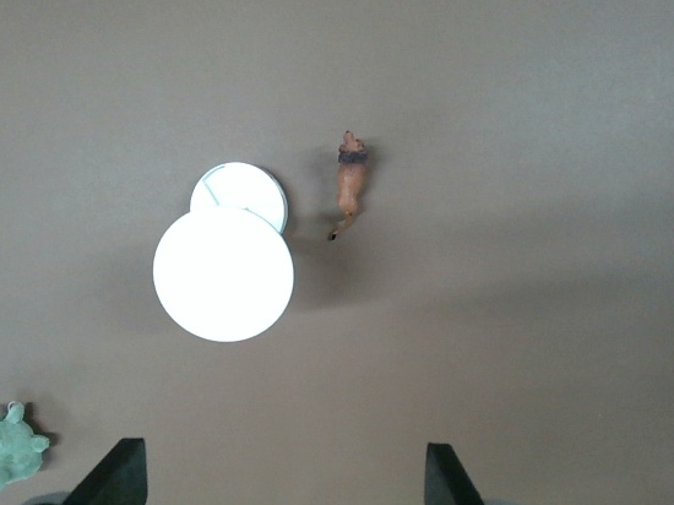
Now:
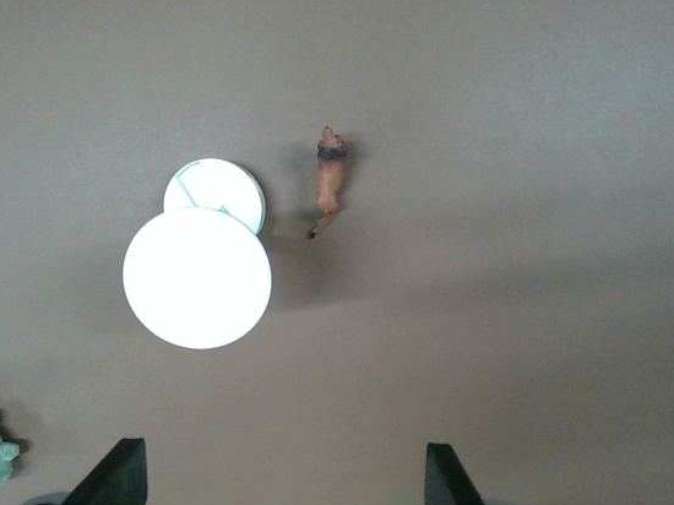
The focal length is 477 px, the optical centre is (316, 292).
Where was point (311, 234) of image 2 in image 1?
[332, 236]
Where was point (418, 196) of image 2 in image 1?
[437, 199]
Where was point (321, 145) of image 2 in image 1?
[342, 148]
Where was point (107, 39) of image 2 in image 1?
[139, 50]
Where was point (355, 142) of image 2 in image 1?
[376, 146]
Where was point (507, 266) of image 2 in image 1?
[526, 268]
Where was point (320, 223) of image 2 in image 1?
[341, 225]
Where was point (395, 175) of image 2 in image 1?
[414, 179]
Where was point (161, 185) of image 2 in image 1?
[187, 188]
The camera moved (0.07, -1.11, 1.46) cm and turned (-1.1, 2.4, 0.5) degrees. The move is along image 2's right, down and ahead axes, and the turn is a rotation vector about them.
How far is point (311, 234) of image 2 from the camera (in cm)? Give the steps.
Same point in image 1: (332, 236)
Lens distortion: small
Without the rotation = (332, 236) rotated by (1.1, -2.4, -0.5) degrees = (311, 227)
Parallax in y = 227 − 234 = -7 px, too small to triangulate
Depth ≈ 59.8 cm
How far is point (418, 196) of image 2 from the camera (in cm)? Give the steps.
Same point in image 1: (437, 199)
Lens distortion: small
Without the rotation = (437, 199) rotated by (1.1, -2.4, -0.5) degrees = (416, 189)
Parallax in y = 189 − 196 = -7 px, too small to triangulate
Depth ≈ 58.9 cm
